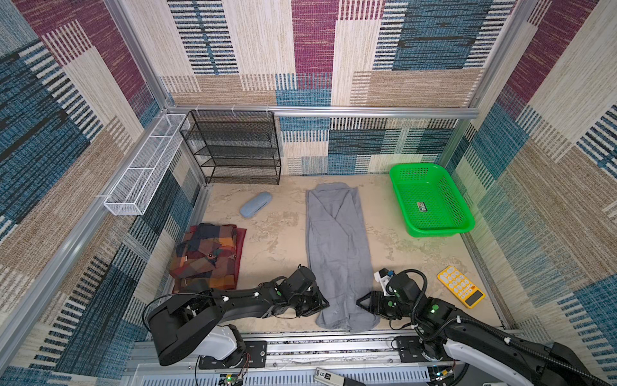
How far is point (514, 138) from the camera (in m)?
0.79
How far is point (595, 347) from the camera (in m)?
0.58
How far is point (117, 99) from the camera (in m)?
0.73
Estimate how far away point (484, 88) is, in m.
0.90
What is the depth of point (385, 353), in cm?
76.1
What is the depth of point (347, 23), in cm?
75.4
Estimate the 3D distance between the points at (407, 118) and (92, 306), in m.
1.23
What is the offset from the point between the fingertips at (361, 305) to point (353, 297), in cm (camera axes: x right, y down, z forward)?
-2.1, -1.9, 1.8
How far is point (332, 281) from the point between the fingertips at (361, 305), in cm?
12.4
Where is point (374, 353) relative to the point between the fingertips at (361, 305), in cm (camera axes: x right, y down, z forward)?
2.9, 12.3, -6.6
